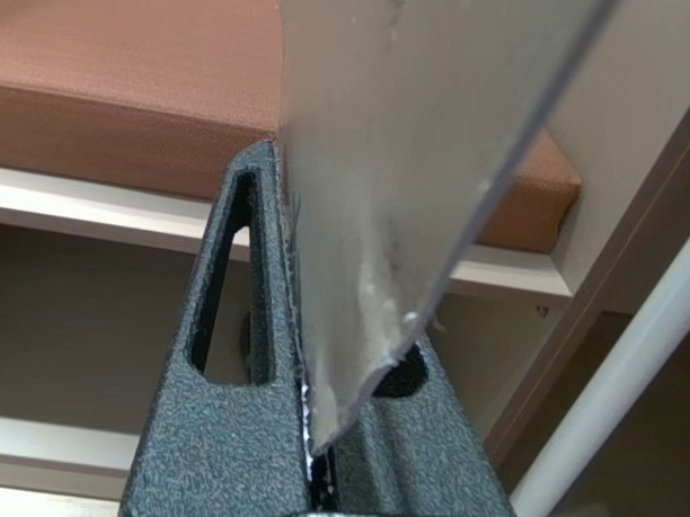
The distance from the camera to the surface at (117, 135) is 0.61 m.
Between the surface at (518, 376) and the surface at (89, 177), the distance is 0.48 m.
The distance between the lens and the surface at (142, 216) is 0.63 m.
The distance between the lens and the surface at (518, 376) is 0.80 m.
